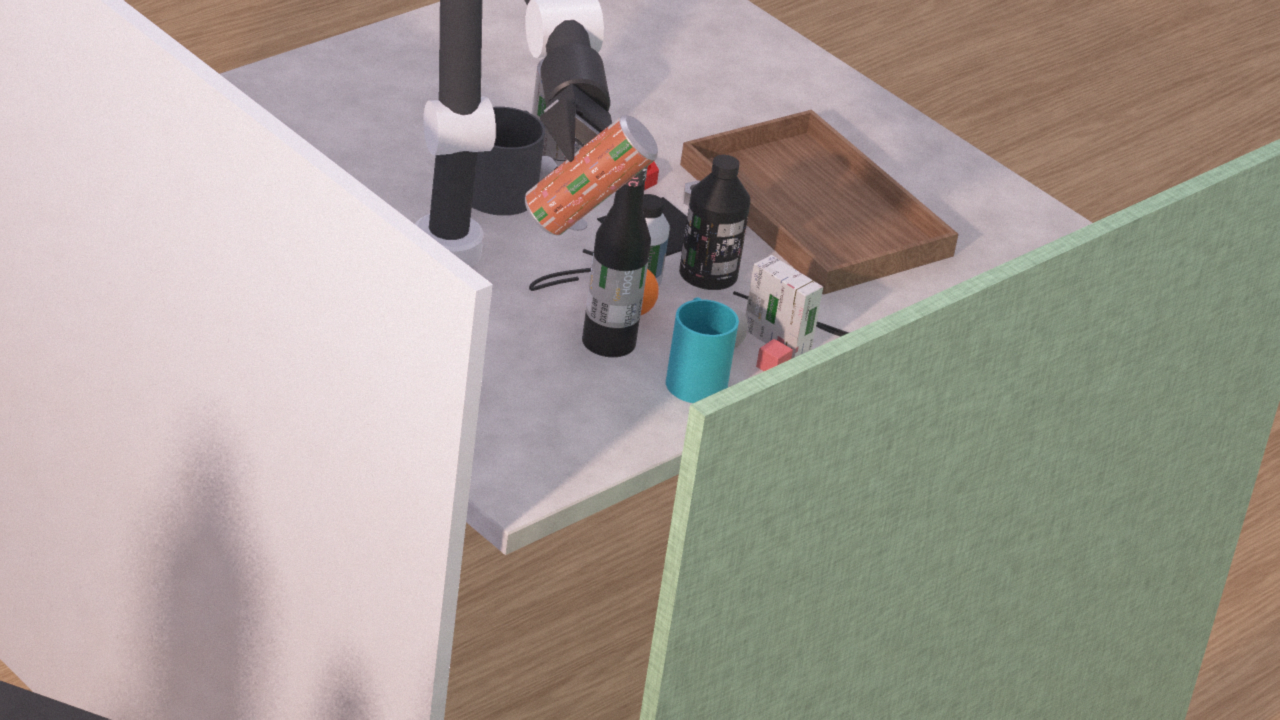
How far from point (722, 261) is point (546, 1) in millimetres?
464

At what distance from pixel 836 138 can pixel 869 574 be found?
773mm

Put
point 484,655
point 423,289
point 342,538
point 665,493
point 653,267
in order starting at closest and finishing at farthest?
point 423,289
point 342,538
point 653,267
point 484,655
point 665,493

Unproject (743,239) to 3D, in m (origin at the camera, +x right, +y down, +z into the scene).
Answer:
(0.117, -0.136, 3.581)

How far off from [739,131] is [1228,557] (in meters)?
0.779

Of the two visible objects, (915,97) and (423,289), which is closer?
(423,289)

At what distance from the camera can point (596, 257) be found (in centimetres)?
341.0

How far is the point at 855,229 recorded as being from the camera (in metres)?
3.726

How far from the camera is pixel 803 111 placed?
3.871 m

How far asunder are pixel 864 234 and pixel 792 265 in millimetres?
117

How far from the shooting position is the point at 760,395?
2923 millimetres

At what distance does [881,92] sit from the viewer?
3.993 m

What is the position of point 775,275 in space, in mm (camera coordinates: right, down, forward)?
(148, -92, 3474)

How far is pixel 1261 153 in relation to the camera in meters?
3.369

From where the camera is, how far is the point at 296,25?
534.0cm

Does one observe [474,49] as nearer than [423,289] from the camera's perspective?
No

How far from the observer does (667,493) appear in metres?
4.437
